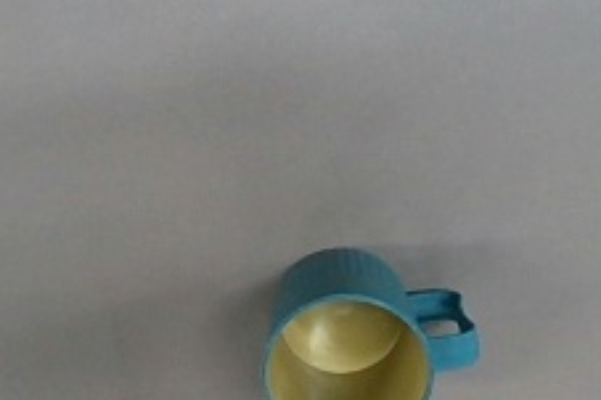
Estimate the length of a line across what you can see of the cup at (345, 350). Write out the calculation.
True span: about 8.7 cm
Edge pixels: (273, 317), (431, 391)
Span in the image = sqrt((431 - 273)^2 + (391 - 317)^2) = 174 px
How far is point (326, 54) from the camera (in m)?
0.539
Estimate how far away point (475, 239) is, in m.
0.569
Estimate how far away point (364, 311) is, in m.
0.576
